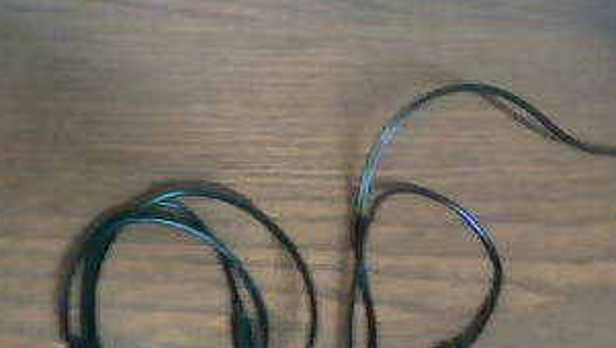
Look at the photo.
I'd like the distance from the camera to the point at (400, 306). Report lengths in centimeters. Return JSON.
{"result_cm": 38.7}
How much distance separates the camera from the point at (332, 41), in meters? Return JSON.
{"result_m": 0.435}
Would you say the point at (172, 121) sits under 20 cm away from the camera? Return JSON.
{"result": false}
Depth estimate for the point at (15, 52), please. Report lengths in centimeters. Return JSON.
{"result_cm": 34.3}
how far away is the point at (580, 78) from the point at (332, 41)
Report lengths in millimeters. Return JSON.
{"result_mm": 192}
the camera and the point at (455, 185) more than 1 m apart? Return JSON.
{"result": false}
